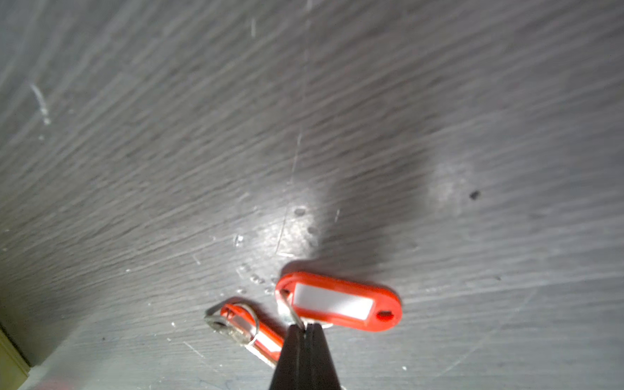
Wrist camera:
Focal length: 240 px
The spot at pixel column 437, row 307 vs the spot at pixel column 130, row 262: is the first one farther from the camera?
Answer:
no
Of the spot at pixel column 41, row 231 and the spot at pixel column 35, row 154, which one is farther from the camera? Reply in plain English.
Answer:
The spot at pixel column 41, row 231.
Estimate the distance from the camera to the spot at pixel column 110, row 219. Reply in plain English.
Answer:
9.7 cm.
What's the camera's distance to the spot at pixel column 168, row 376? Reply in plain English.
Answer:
Around 18.3 cm.
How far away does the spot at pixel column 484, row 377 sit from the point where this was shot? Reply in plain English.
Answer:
That's 10.3 cm.
